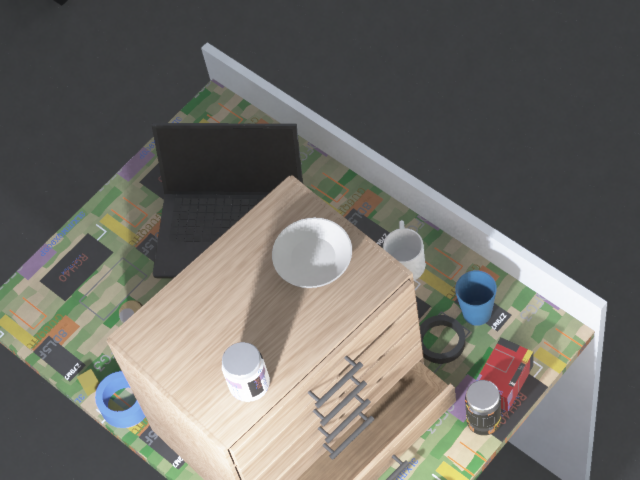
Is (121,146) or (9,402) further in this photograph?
(121,146)

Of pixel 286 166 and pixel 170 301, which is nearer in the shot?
pixel 170 301

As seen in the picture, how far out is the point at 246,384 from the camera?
268.8 cm

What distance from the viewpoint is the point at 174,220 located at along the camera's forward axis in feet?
11.28

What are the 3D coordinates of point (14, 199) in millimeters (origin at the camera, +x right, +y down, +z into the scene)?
(-912, -121, 4647)

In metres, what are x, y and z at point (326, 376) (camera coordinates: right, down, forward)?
(0.012, 0.247, 2.815)

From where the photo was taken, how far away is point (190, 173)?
3427 mm

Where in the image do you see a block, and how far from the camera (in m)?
[88,382], 3.235 m

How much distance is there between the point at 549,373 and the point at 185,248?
834mm

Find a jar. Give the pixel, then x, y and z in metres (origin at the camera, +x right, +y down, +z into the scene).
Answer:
[245, 371], at (-0.128, 0.226, 2.671)

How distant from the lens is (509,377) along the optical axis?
3.10m

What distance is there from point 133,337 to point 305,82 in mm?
2032

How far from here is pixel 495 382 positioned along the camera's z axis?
10.161 ft

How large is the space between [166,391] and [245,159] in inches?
29.80

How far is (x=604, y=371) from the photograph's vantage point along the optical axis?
13.631 ft

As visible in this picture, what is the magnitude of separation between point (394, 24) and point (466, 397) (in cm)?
204.0

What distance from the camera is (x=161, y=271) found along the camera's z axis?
3.38 m

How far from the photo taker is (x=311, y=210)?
2.94 m

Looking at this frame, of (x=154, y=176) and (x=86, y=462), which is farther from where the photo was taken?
(x=86, y=462)
